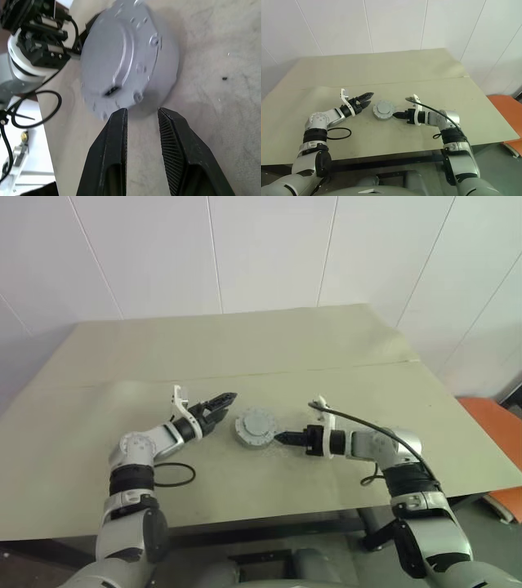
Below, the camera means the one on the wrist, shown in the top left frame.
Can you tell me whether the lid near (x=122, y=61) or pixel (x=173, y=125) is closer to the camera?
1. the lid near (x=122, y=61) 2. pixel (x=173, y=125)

2

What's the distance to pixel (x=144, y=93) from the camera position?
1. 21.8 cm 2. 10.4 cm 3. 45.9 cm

2

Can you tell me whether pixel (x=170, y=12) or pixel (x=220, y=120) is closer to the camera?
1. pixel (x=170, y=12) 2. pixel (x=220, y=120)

2

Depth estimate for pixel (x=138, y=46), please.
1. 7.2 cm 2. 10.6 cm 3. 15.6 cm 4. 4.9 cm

2

